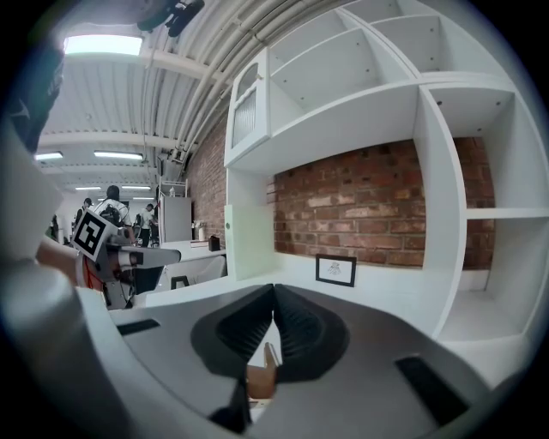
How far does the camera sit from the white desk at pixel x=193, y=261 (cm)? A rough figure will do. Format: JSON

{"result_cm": 90}

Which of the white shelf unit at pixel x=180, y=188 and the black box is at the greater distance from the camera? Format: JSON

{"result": "white shelf unit"}

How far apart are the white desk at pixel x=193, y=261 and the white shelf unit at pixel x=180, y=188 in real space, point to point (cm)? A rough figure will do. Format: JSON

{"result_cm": 238}

